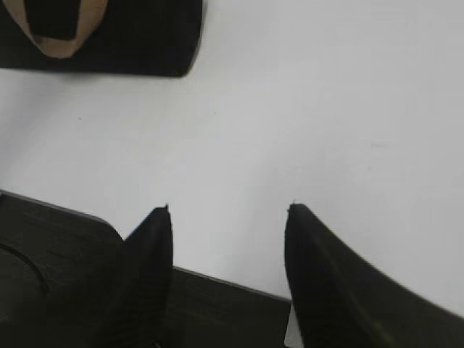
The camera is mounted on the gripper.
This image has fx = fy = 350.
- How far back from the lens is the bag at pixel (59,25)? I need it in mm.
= 388
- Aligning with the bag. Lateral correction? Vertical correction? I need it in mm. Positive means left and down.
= (+179, -46)
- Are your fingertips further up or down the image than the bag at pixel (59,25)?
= down
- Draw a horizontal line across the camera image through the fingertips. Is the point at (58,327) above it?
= no
